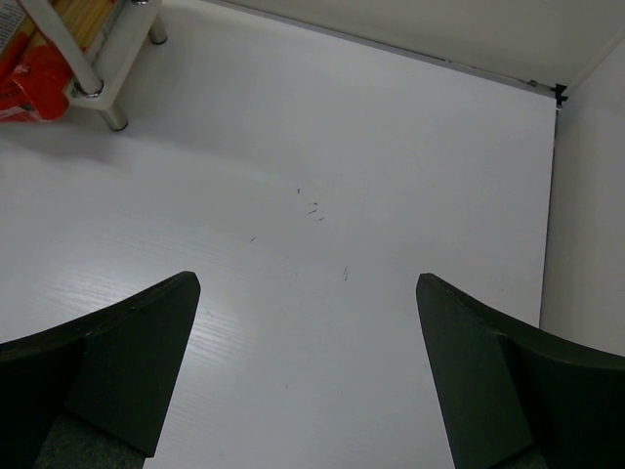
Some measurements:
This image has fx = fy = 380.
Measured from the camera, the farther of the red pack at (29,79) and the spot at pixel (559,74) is the spot at pixel (559,74).
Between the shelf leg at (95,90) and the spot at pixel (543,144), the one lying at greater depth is the spot at pixel (543,144).
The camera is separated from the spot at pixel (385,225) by 486 millimetres.
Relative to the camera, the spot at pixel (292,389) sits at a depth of 406 millimetres.
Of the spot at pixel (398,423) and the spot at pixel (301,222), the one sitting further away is the spot at pixel (301,222).
